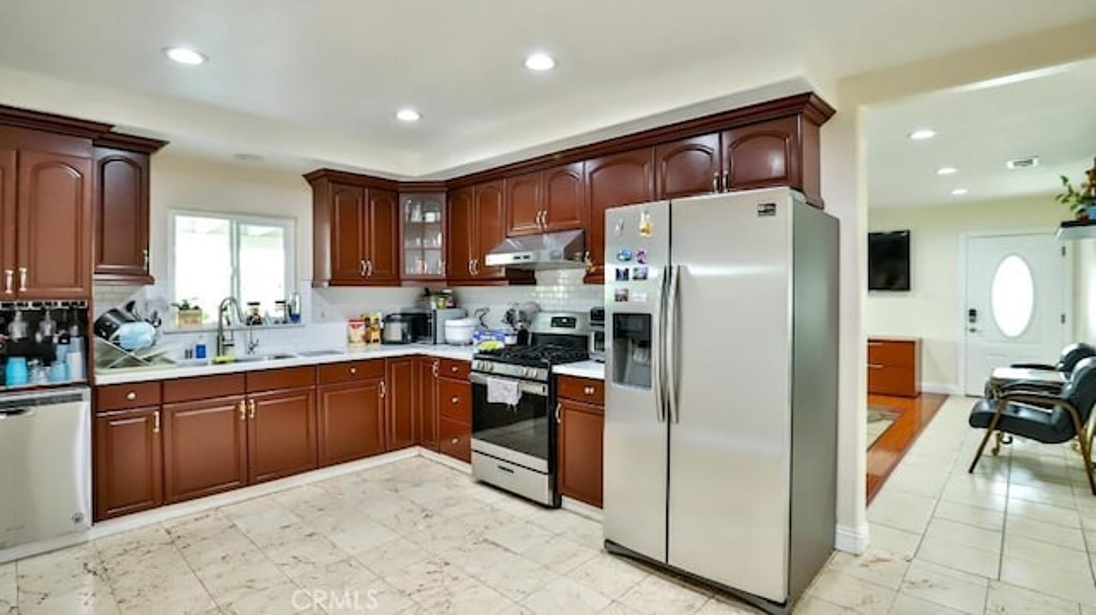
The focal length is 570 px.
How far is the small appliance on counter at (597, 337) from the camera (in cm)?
395.5
